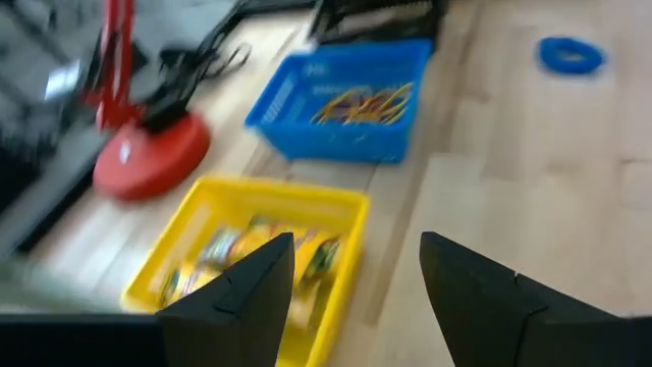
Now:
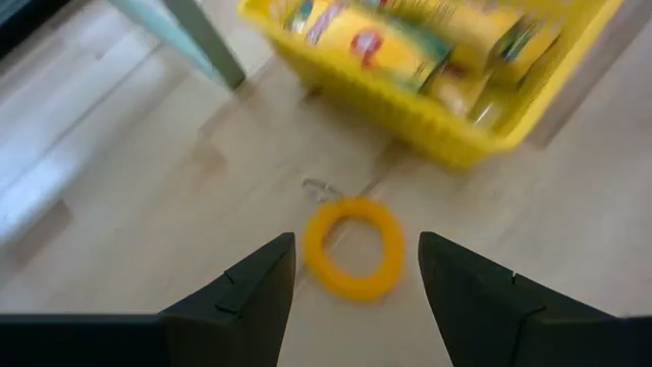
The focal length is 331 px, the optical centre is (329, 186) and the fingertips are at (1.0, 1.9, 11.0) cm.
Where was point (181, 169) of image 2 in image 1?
out of view
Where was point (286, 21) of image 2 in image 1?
[161, 296]
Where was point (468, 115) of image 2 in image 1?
[310, 321]
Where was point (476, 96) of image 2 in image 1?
[311, 304]
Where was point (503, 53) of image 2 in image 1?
[320, 266]
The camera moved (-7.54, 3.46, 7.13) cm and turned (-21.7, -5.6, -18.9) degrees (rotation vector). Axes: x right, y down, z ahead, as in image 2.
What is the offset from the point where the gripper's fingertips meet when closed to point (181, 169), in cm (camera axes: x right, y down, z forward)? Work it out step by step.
Match in image 1: out of view, so can't triangulate
Depth ≈ 21.3 cm
Right of the camera = (x − centre x) × depth ÷ focal length = (181 − 329) × 21.3 ÷ 331 = -9.5 cm
Down from the camera = (y − centre y) × depth ÷ focal length = (169 − 186) × 21.3 ÷ 331 = -1.1 cm
Offset = (right, down, depth) − fingertips = (-9.5, -1.1, 21.3) − (1.0, 1.9, 11.0) = (-10.5, -3.0, 10.3) cm
Would the fingertips close on that exact spot? no
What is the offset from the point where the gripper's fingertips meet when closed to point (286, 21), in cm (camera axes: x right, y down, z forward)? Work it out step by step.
Match in image 1: (161, 296)
Lens distortion: small
Corrected for the turn = (161, 296) rotated by (21.7, 5.6, 18.9) degrees = (198, 116)
Parallax in y = 116 − 21 = 95 px
Pixels from centre = 116 − 186 = -70 px
Depth = (focal length × move down − pixels from centre × move ahead) ÷ parallax = (331 × 3.46 − (-70) × 7.13) ÷ 95 = (1145.26 − (-499.1)) ÷ 95 = 1644.36 ÷ 95 = 17.3 cm
Right of the camera = (x − centre x) × depth ÷ focal length = (286 − 329) × 17.3 ÷ 331 = -2.2 cm
Down from the camera = (y − centre y) × depth ÷ focal length = (21 − 186) × 17.3 ÷ 331 = -8.6 cm
Offset = (right, down, depth) − fingertips = (-2.2, -8.6, 17.3) − (1.0, 1.9, 11.0) = (-3.2, -10.5, 6.3) cm
Would the fingertips close on that exact spot? no
